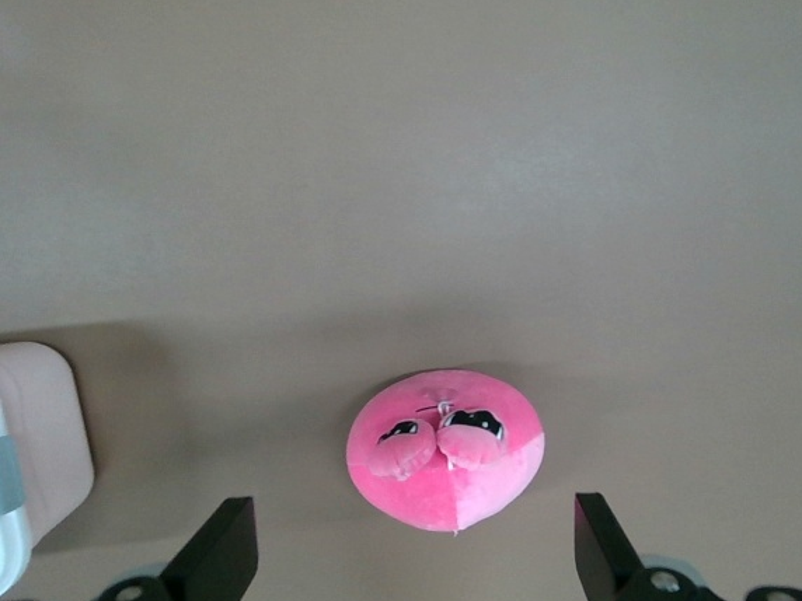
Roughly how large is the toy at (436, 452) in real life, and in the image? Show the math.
Physical size ~ 18.1 cm
Edge pixels: (360, 492), (529, 404)
Size in pixels = sqrt((529 - 360)**2 + (492 - 404)**2) = 191 px
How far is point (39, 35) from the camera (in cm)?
55.2
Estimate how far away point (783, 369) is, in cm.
59.5
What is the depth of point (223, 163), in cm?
56.9
